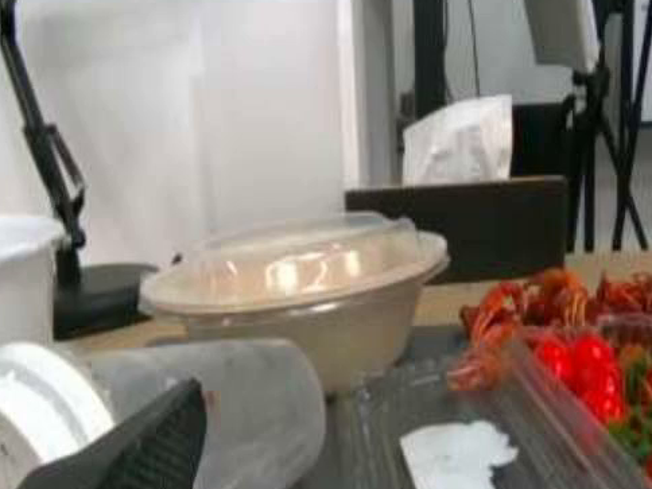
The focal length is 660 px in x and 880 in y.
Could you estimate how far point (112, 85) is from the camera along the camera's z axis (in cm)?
80.7

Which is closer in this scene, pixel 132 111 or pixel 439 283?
pixel 439 283

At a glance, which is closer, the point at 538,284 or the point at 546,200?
the point at 538,284

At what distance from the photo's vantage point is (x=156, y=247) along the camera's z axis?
824 millimetres

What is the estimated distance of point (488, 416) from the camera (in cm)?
35.3

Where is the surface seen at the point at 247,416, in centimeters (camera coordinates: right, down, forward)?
(-3.2, 5.5, 27.8)

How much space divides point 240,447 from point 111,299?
0.398 m

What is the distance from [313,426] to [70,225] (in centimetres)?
43.1

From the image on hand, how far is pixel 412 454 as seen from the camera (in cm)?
33.4

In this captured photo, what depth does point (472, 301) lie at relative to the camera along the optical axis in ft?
2.002

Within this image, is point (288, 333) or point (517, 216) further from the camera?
point (517, 216)

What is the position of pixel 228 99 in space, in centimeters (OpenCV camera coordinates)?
(-10.4, -11.9, 75.5)

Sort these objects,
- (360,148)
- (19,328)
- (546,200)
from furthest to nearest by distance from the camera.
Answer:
(360,148), (546,200), (19,328)

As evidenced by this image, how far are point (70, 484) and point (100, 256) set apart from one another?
2.555 feet

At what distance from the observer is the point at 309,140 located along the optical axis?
2.432 ft

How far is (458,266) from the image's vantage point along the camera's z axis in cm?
67.2

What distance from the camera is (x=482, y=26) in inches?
93.63

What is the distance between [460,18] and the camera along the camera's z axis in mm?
2459

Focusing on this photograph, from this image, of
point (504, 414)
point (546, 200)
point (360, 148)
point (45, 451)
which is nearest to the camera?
point (45, 451)

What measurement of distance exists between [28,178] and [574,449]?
0.727 meters

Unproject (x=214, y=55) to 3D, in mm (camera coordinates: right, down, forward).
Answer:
(-118, -154, 758)

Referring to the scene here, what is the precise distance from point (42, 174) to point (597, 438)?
0.579m

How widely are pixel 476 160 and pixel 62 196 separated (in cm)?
41.3
